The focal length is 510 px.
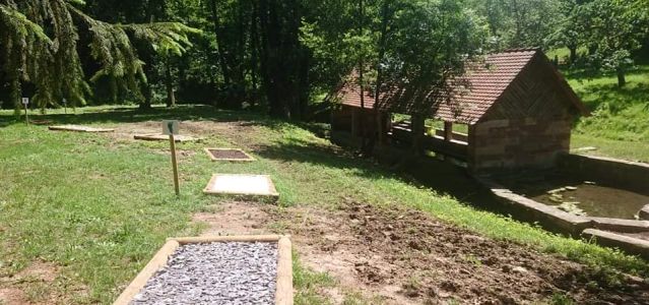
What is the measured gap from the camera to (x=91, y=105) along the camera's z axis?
3991 centimetres

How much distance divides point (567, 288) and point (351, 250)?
2824 mm

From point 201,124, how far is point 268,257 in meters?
17.2

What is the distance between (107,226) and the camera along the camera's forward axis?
24.6ft

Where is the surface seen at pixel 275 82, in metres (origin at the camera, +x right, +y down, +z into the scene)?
(-2.77, -3.95, 29.19)

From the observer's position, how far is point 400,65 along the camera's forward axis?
18.2 m

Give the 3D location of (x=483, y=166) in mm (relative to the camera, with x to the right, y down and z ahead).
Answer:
(5452, 469, 17562)

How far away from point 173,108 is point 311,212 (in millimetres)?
25285

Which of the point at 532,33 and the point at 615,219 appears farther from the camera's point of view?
the point at 532,33

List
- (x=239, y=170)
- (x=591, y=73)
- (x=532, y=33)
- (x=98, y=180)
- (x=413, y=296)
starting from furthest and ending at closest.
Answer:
(x=532, y=33), (x=591, y=73), (x=239, y=170), (x=98, y=180), (x=413, y=296)

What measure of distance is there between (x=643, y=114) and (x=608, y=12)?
30.0 feet

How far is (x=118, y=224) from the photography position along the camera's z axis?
7660mm

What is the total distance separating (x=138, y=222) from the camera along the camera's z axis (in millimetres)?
7754

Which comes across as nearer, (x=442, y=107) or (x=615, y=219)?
(x=615, y=219)

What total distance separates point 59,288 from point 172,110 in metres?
26.0

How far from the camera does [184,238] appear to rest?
22.4 ft

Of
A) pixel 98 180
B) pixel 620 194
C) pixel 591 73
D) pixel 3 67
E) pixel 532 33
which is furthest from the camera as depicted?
pixel 532 33

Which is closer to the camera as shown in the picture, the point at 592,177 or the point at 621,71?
the point at 592,177

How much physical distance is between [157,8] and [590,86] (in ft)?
85.9

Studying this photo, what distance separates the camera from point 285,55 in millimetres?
27875

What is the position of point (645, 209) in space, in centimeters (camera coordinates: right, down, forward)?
(820, 147, 1312)

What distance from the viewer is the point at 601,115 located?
26656 millimetres

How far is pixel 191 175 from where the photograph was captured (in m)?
11.7
